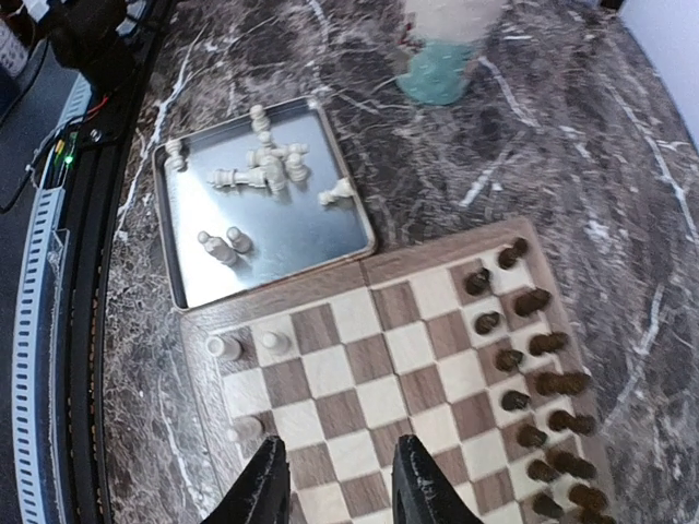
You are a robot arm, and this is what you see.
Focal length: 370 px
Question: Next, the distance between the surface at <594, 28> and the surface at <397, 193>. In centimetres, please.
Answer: Somewhere around 44.8 centimetres.

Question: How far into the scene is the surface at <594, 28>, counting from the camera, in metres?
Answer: The camera is 0.393 metres from the surface at <594, 28>.

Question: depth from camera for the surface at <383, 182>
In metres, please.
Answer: That's 0.316 metres.

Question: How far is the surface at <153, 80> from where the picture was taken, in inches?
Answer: Roughly 14.6 inches.

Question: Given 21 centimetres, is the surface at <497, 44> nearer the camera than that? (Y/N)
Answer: N

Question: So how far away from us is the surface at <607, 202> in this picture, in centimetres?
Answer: That's 30.7 centimetres.

